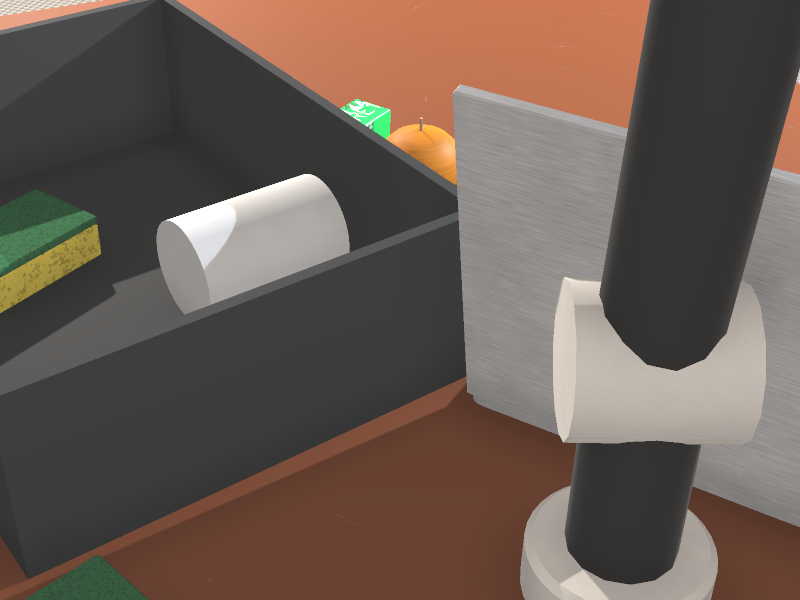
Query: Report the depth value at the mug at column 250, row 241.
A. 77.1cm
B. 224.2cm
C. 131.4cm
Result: A
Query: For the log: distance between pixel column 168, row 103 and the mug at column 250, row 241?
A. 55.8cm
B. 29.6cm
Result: B
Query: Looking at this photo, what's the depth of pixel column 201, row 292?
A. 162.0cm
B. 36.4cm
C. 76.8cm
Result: C
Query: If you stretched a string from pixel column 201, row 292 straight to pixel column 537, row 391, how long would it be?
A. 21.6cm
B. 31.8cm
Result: A
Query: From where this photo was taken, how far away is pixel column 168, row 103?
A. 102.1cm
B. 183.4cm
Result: A
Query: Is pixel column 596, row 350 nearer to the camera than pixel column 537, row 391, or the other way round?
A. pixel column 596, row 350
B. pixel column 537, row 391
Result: A
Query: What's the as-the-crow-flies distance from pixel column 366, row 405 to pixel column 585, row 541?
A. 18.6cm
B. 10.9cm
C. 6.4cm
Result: A
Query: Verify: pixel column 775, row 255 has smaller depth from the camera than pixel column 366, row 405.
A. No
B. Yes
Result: B
